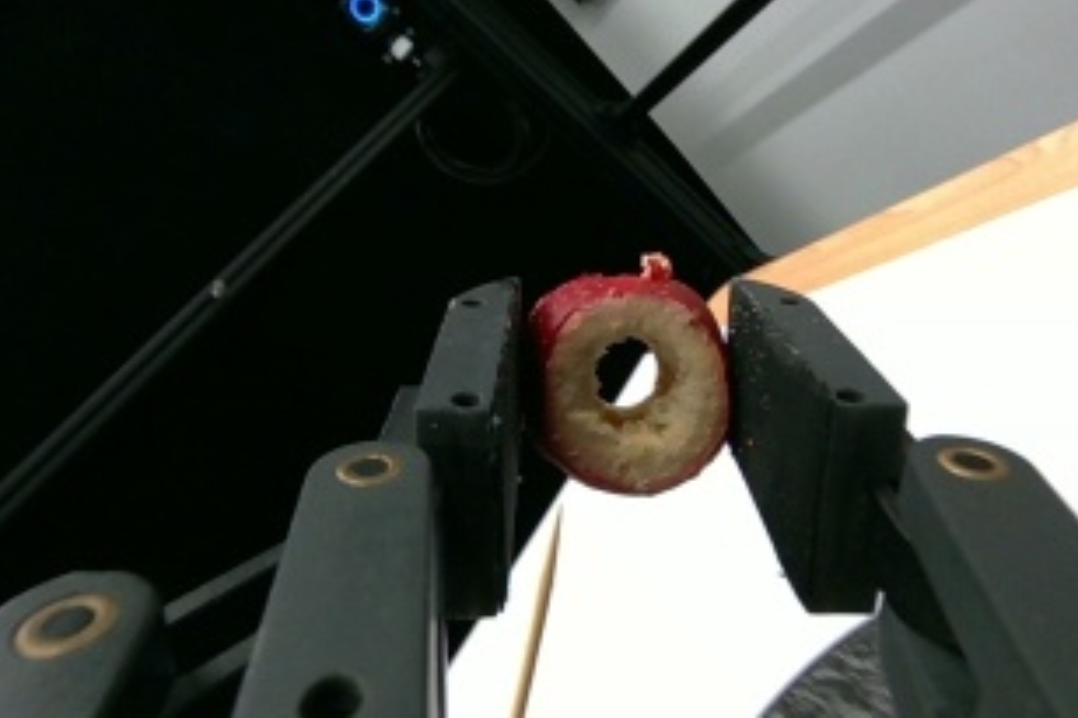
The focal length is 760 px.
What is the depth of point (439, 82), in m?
1.529
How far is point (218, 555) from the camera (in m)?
1.211
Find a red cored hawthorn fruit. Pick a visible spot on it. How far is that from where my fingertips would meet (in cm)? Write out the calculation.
Where the fingertips would meet: pixel (622, 341), depth ≈ 11.2 cm
Red cored hawthorn fruit: pixel (638, 446), depth ≈ 11.0 cm
Ahead = object depth - fingertip depth = 11.0 - 11.2 = -0.2 cm
Right of the fingertips ≈ 0.2 cm
Down from the fingertips ≈ 1.5 cm
Straight-line distance = sqrt(ahead^2 + right^2 + down^2) = sqrt((-0.2)^2 + 0.2^2 + 1.5^2) = 1.5 cm
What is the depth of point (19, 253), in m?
1.174
